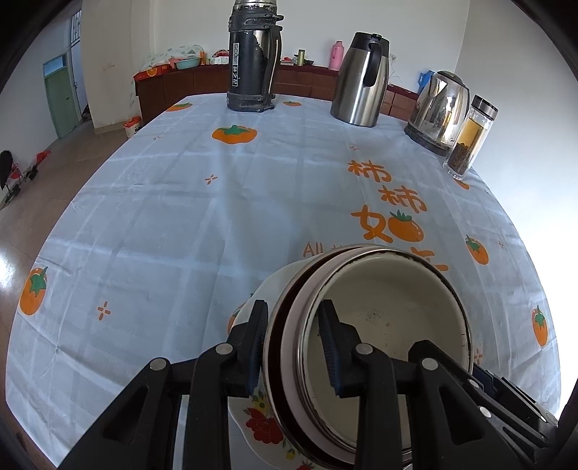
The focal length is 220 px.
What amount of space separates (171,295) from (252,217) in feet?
0.407

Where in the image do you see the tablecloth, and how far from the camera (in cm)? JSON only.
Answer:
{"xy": [181, 217], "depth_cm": 23.9}

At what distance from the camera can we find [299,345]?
3.31 inches

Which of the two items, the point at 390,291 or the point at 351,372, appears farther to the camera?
the point at 390,291

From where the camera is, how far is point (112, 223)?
224 millimetres

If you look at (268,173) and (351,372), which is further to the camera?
(268,173)

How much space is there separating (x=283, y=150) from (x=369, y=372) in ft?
1.171

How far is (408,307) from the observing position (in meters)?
0.132

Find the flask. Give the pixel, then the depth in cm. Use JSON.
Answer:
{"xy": [253, 62], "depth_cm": 37.0}

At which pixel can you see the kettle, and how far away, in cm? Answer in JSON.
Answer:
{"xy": [439, 109], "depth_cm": 40.9}

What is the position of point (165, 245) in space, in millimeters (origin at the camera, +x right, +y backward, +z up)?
(-137, -214, 4)

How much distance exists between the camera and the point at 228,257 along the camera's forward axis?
0.213 metres

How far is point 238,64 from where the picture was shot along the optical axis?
37.3cm

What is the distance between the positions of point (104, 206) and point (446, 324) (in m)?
0.415

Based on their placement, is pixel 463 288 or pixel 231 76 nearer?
pixel 463 288

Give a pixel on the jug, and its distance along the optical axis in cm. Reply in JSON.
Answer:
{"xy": [361, 80], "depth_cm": 38.7}

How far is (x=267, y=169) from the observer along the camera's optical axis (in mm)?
310

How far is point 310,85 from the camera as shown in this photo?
1680mm

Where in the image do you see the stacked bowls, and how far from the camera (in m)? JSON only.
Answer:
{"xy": [383, 300], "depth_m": 0.137}

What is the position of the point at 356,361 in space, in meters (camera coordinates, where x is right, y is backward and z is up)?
(0.023, -0.070, -0.041)

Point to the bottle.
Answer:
(470,141)

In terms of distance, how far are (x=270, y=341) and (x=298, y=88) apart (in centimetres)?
226.2

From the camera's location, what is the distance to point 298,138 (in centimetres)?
38.9
